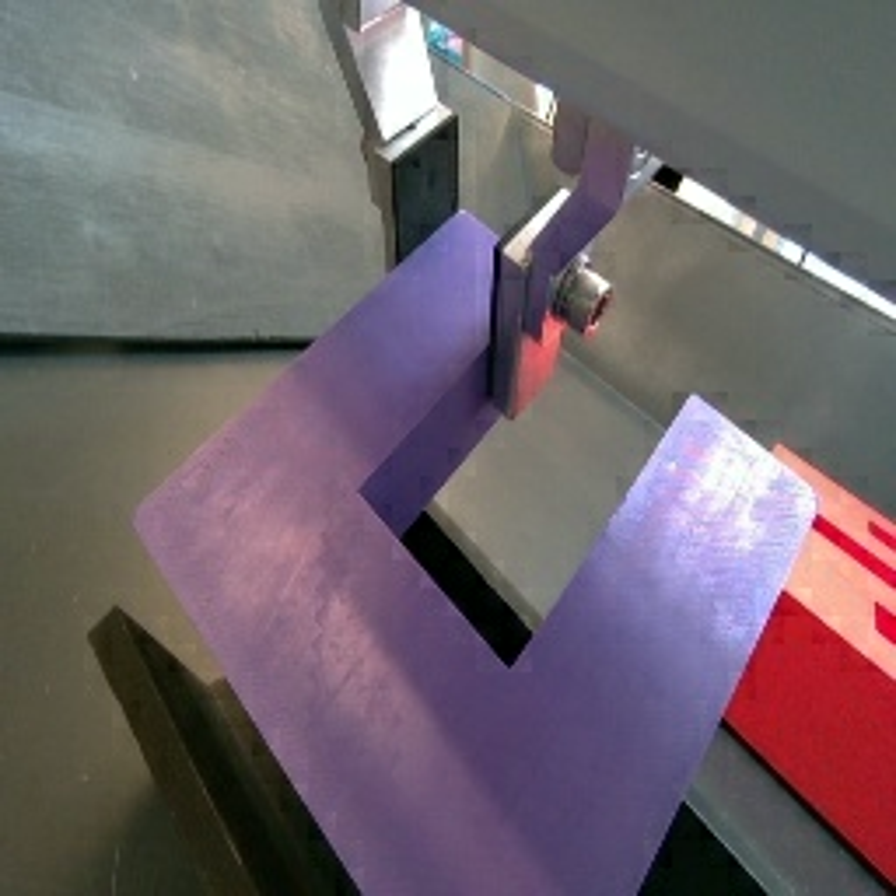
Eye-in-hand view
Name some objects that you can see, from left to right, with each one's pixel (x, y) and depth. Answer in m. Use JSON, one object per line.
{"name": "black plastic part", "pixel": [246, 831], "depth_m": 0.096}
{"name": "red block", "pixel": [817, 698], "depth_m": 0.206}

